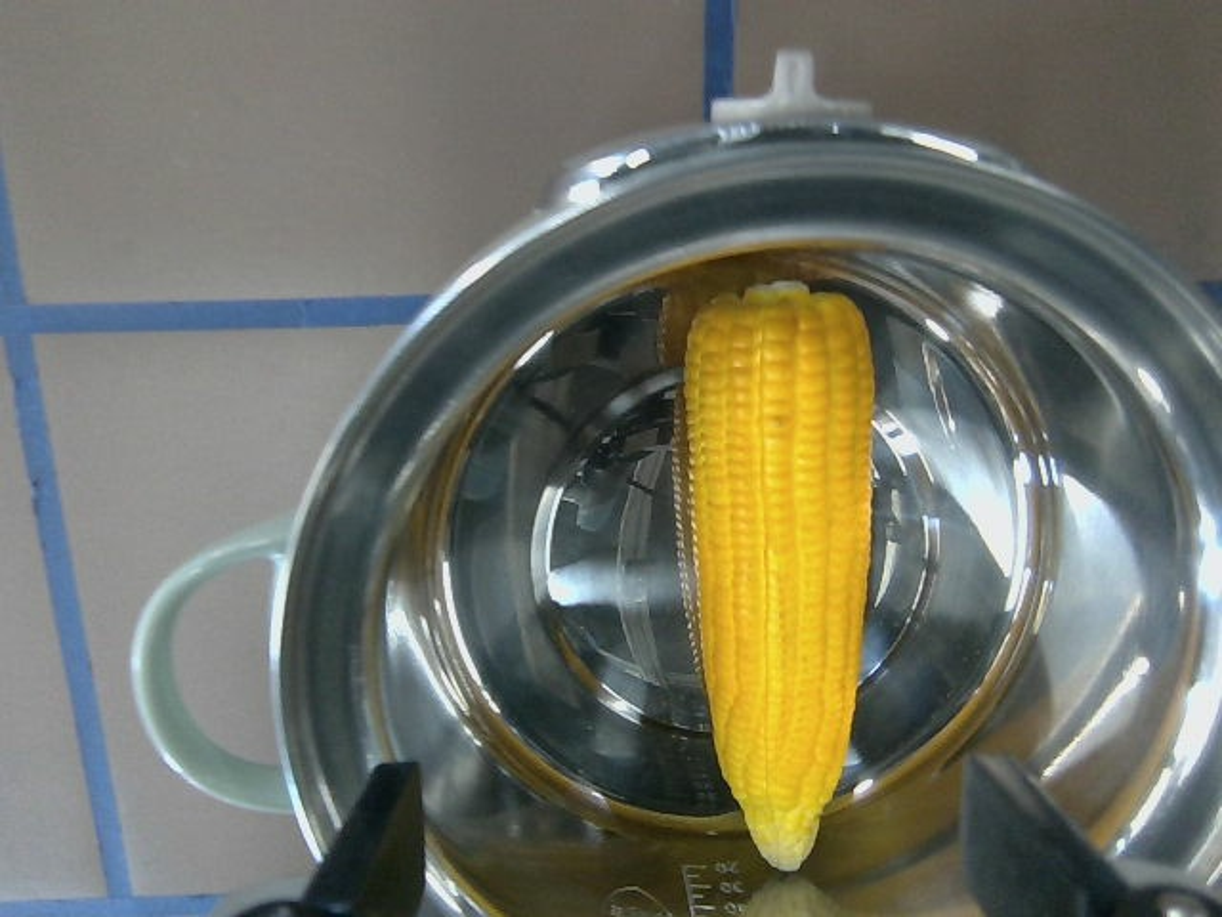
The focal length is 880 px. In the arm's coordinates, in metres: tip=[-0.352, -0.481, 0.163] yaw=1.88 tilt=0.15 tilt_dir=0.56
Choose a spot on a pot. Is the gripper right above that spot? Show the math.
Pot: pixel (478, 621)
Going straight down, the gripper lands at: (639, 541)
Error right in the image ≈ -0.049 m
Error up in the image ≈ -0.017 m
Image right, in the arm's axes = (cos(yaw), sin(yaw)) = (cos(1.88), sin(1.88)) = (-0.304, 0.953)
Image up, in the arm's axes = (-sin(yaw), cos(yaw)) = (-0.953, -0.304)
Move = error right × image right + error up × image up = -0.049 × (-0.304, 0.953) + (-0.017) × (-0.953, -0.304) = (0.031, -0.042) m
Target = tip + move = (-0.352, -0.481) + (0.031, -0.042) = (-0.321, -0.523) m
Length of the move = √(0.031² + (-0.042)²) = 0.052 m
Lined up (within 0.02 m)? 0.052 ≥ 0.02, so no
